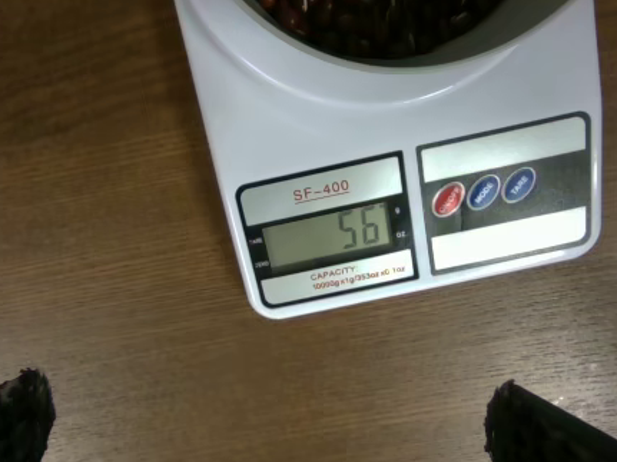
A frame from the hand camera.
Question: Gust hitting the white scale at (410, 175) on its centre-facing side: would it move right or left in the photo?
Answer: right

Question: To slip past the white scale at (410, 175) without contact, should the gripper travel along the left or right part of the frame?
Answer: left

